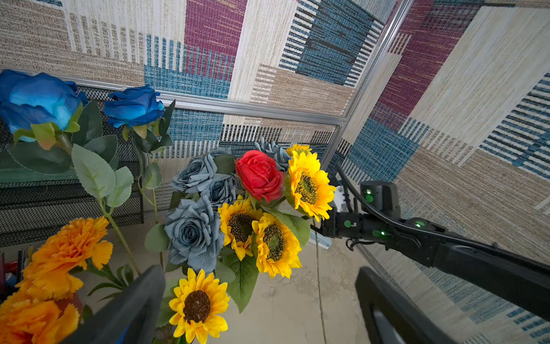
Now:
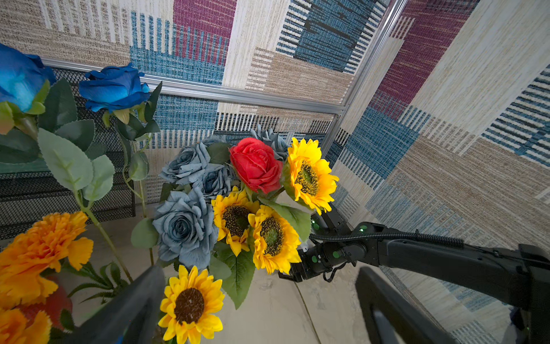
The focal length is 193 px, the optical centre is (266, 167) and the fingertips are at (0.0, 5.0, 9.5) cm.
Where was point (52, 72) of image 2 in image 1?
[83, 94]
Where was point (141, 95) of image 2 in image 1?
[157, 112]
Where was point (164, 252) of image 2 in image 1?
[174, 256]
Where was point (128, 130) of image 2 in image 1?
[144, 143]
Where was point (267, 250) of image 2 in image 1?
[270, 256]
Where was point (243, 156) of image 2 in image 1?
[248, 167]
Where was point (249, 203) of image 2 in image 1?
[253, 211]
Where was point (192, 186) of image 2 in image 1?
[200, 195]
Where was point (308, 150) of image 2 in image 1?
[307, 162]
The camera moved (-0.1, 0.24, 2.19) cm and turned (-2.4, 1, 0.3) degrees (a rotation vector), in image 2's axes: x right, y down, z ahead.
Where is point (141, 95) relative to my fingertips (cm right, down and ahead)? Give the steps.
In image 1: (157, 112)
Lens distortion: small
Without the rotation = (157, 112) rotated by (2.4, -1, -0.3) degrees = (151, 103)
Shift in x = 151 − 141 = 10 px
Pixels from centre = 151 − 266 = -115 px
Depth = (focal length × move right − pixels from centre × move ahead) ÷ shift = (193 × (-0.1) − (-115) × 2.19) ÷ 10 = (-19.3 − (-251.85)) ÷ 10 = 232.55 ÷ 10 = 23.3 cm
Right of the camera ≈ -15.1 cm
Down from the camera ≈ -8.2 cm
Offset = (right, down, depth) − fingertips = (-15.1, -8.2, 23.3) − (0.0, 5.0, 9.5) = (-15.1, -13.2, 13.8) cm
Between the fingers? no
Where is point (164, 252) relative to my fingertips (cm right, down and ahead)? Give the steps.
In image 1: (174, 256)
Lens distortion: small
Without the rotation = (174, 256) rotated by (2.4, -1, -0.3) degrees = (172, 248)
Shift in x = 172 − 164 = 8 px, too small to triangulate
Depth by eye ≈ 24.8 cm
Right of the camera ≈ -13.1 cm
Down from the camera ≈ 10.3 cm
Offset = (right, down, depth) − fingertips = (-13.1, 10.3, 24.8) − (0.0, 5.0, 9.5) = (-13.1, 5.3, 15.3) cm
Between the fingers? no
